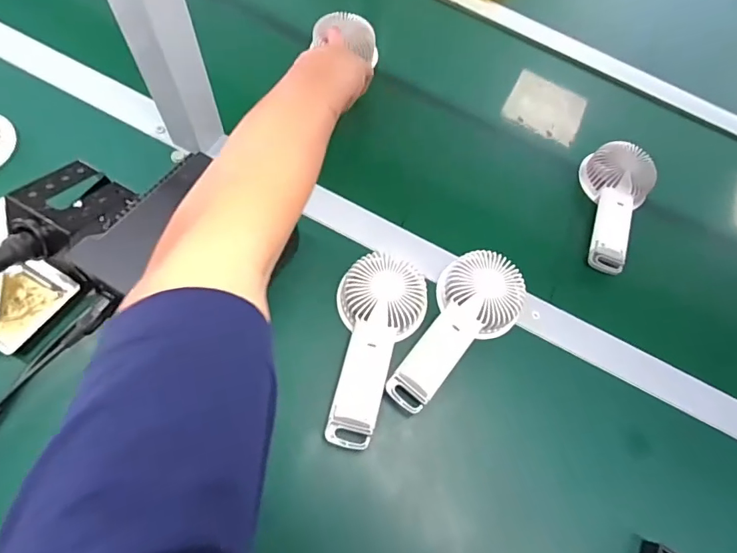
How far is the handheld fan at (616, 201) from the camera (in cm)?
57.3
